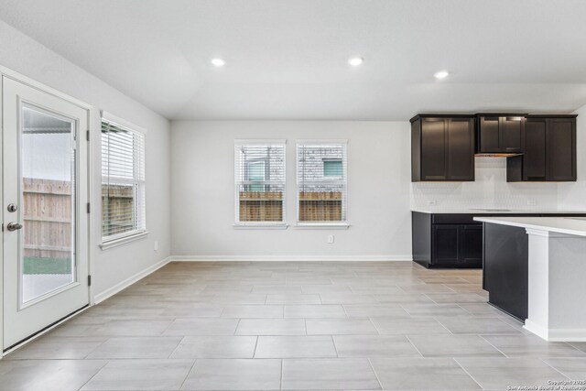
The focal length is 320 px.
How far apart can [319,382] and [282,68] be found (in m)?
3.42

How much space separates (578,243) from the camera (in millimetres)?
2561

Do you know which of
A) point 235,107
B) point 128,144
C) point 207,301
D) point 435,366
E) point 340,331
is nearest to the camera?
point 435,366

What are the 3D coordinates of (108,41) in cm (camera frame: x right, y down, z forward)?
(-173, -144, 298)

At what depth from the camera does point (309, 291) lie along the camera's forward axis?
3.83 metres

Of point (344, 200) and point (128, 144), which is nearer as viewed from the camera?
point (128, 144)

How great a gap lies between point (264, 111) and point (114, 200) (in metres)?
2.59

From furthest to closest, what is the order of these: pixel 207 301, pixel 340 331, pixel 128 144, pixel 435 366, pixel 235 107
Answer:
pixel 235 107 > pixel 128 144 > pixel 207 301 > pixel 340 331 > pixel 435 366

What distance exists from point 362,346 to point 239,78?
3.55 metres

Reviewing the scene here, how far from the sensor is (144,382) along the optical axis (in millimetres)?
1999

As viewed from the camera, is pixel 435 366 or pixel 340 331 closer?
pixel 435 366

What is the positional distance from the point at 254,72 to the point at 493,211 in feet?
14.4

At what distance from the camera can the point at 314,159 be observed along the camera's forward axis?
557 centimetres

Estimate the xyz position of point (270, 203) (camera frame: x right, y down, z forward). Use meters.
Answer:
(-0.39, 0.14, 5.58)

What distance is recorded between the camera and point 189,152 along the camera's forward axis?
218 inches

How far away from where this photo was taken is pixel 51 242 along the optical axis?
9.36 feet

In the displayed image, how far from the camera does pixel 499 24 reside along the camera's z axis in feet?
9.97

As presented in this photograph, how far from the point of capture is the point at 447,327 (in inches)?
111

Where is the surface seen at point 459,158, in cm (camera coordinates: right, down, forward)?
(272, -60, 521)

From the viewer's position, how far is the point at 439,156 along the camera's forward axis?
5203mm

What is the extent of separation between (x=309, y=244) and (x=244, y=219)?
4.02 ft

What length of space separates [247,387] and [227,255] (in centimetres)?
371

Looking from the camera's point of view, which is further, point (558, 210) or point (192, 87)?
point (558, 210)
